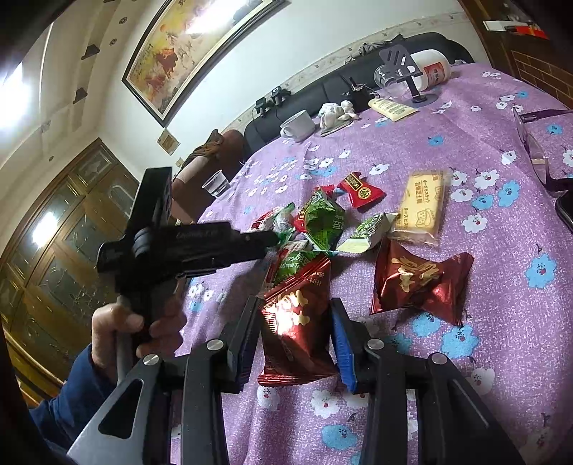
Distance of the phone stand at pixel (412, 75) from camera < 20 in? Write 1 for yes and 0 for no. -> 1
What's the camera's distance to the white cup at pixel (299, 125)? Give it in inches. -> The white cup at pixel (299, 125) is at a depth of 20.5 in.
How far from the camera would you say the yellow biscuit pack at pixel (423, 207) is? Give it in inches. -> In camera coordinates, the yellow biscuit pack at pixel (423, 207) has a depth of 6.1 in.
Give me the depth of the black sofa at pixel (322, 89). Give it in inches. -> Along the camera's viewing axis, the black sofa at pixel (322, 89) is 47.8 in out.
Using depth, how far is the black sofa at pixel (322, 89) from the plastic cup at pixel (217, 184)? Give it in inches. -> Between the black sofa at pixel (322, 89) and the plastic cup at pixel (217, 184), the distance is 46.2 in.
